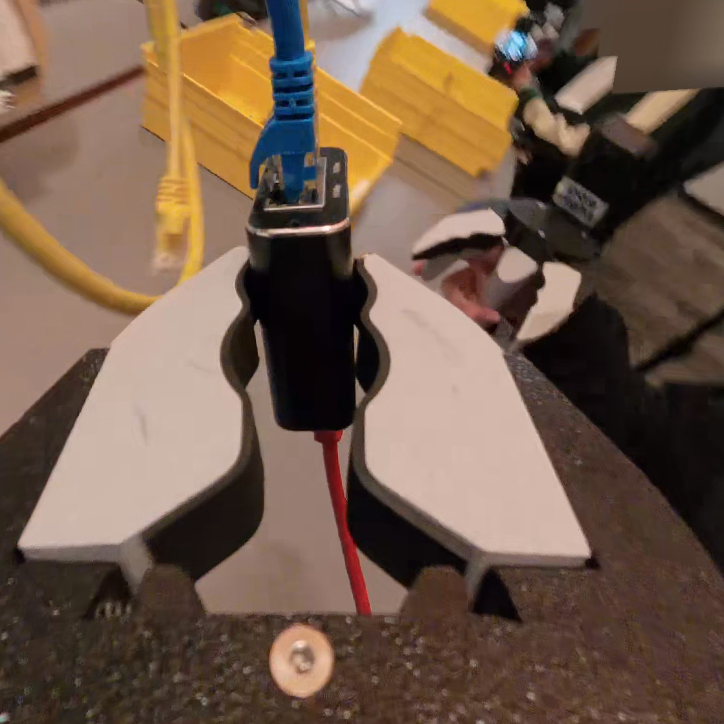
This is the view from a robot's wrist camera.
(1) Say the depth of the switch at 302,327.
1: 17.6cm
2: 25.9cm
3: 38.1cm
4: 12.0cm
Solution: 4
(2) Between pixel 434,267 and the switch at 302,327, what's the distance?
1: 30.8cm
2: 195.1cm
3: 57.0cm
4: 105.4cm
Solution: 1
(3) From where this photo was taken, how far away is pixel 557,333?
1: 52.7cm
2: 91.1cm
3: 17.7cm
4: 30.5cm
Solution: 1
